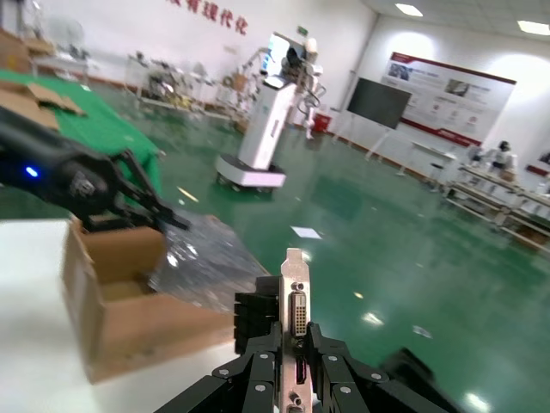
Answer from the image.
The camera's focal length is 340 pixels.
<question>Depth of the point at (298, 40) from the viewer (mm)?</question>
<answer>around 7478 mm</answer>
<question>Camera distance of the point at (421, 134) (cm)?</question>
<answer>around 679.1 cm</answer>
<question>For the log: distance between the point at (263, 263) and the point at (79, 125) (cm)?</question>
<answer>around 142.5 cm</answer>
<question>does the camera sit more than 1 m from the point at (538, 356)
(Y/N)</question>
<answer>Y</answer>
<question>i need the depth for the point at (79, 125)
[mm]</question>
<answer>around 1525 mm</answer>
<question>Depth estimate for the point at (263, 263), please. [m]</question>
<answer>around 2.410 m</answer>
